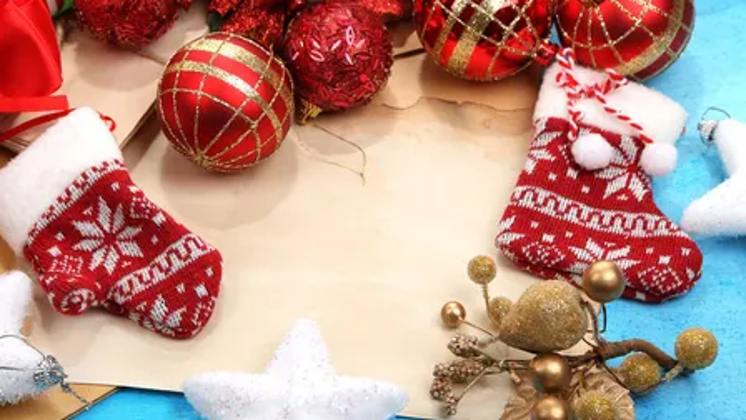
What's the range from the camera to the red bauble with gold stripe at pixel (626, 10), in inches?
Close to 27.0 inches.
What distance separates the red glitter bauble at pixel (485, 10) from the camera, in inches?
27.0 inches or so.
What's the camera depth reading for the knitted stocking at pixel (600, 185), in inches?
Somewhere near 27.1 inches.
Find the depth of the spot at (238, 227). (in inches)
Maybe 27.3 inches.
